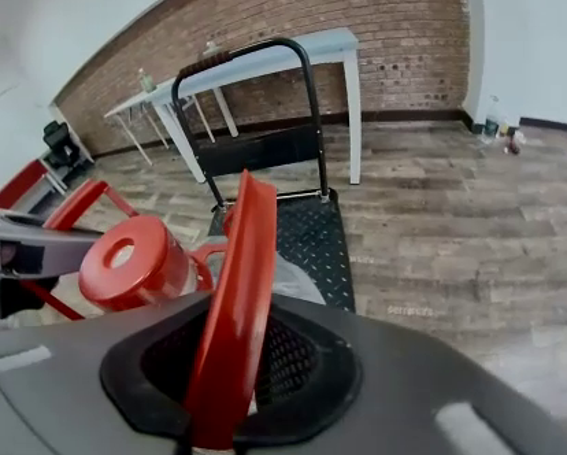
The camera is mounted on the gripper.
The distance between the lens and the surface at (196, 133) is 194.2 cm.
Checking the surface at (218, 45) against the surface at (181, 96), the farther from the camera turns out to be the surface at (218, 45).
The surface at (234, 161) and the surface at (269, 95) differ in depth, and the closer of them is the surface at (234, 161).
